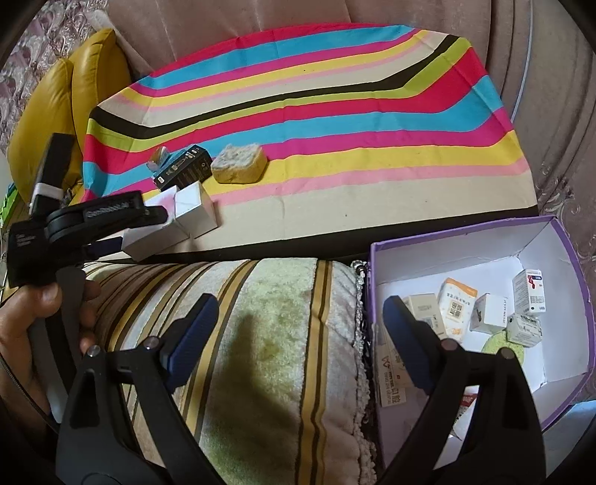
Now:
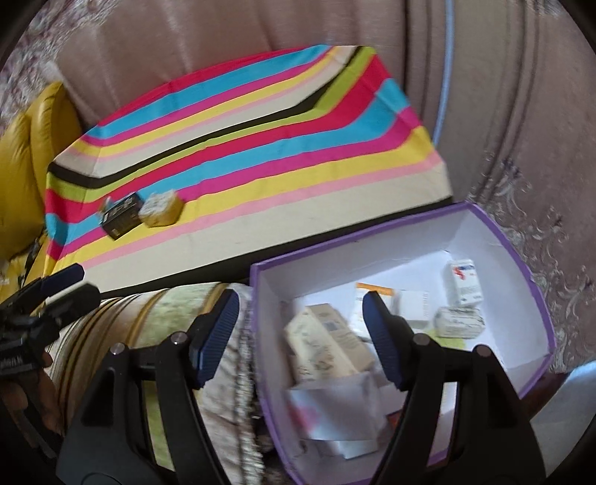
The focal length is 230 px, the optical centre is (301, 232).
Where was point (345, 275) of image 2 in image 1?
[437, 265]
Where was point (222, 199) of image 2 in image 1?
[318, 162]
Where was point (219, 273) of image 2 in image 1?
[318, 248]
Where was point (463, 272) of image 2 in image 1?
[534, 282]
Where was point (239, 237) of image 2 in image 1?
[346, 209]
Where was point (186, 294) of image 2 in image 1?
[286, 270]
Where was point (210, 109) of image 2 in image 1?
[284, 70]
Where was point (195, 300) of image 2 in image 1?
[301, 279]
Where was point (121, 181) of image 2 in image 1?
[177, 132]
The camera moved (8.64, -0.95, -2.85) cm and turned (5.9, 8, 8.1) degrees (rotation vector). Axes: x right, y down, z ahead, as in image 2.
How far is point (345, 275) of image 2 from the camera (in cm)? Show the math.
Same point in image 1: (437, 265)
Lens distortion: too large to triangulate
Depth ~ 30.3 cm
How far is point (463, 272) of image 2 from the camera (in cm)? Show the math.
Same point in image 1: (534, 282)
Lens distortion: too large to triangulate
Depth ~ 26.1 cm
